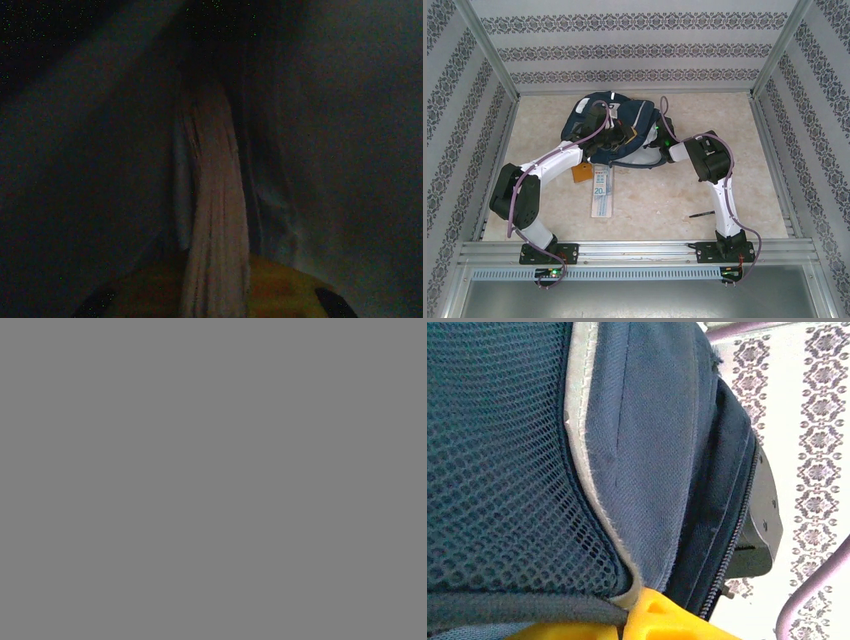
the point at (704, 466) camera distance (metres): 0.157
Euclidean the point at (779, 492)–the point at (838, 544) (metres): 0.132
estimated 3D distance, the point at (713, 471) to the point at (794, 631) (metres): 0.601
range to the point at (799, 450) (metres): 0.641
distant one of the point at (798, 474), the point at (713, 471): point at (798, 474)
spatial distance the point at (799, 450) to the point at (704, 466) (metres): 0.557
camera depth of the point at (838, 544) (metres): 0.598
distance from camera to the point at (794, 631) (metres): 0.619
